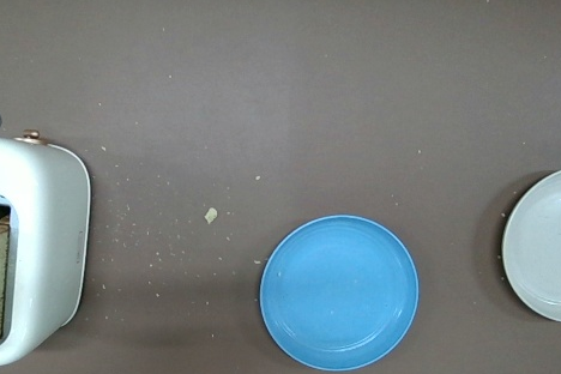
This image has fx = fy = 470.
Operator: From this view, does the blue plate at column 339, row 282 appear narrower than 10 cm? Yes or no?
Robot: no
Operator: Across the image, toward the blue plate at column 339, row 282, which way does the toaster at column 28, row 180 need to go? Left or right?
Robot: right
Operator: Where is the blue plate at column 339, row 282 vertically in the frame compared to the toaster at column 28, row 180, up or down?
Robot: down
